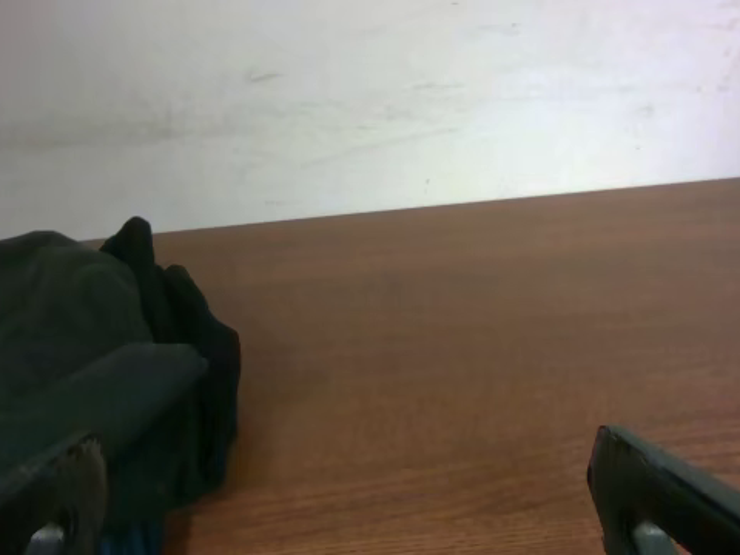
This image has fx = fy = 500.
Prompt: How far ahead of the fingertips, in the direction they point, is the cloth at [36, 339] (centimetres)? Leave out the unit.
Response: 17.1

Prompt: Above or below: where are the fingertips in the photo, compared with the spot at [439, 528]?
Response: above

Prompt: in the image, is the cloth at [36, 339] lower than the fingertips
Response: no

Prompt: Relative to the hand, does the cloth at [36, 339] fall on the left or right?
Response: left

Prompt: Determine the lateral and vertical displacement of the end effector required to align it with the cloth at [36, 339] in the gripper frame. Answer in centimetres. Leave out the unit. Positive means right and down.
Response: [-18.2, 8.6]

